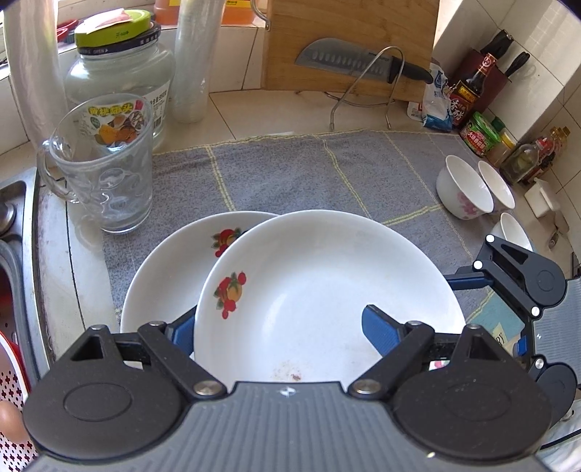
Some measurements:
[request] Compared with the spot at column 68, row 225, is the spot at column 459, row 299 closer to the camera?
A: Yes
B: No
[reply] B
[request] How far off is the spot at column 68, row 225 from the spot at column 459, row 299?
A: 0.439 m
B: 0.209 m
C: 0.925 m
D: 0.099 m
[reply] A
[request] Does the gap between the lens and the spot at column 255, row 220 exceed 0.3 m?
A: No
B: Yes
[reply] A
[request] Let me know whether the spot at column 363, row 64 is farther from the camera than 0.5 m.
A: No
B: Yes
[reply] A
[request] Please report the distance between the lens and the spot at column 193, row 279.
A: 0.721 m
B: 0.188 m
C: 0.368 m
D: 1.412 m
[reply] B
